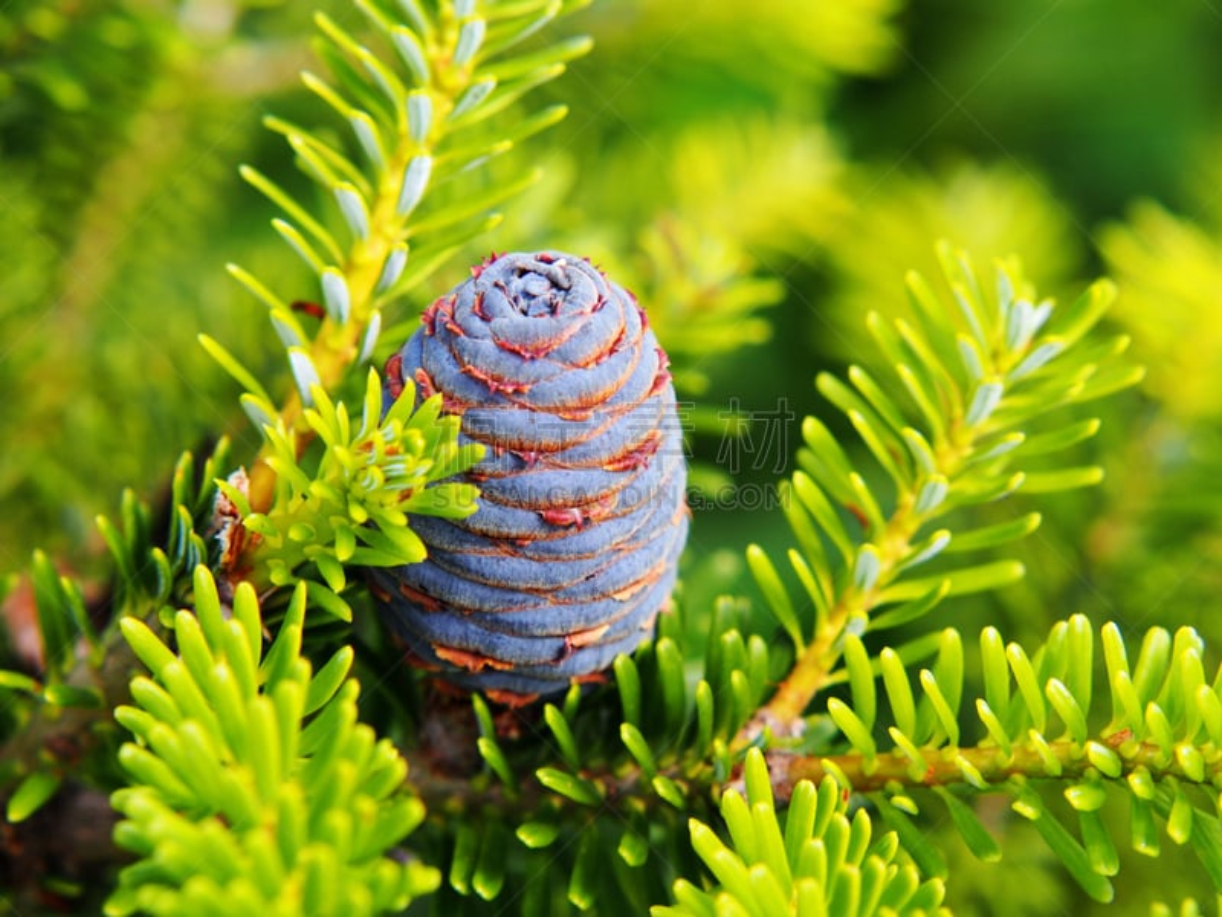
Teleop here, how wide is the fir branch at (927, 462) so I can set the jaws?
Answer:
3 cm
Teleop here, how wide is the pine cone at (543, 479) so I can set the jaws?
Answer:
3 cm
Between the fir branch at (927, 462) and the pine cone at (543, 479), how far is it?
Answer:
Approximately 5 cm.
Can you estimate how long the pine cone at (543, 479) is?
Answer:
5 cm or so.
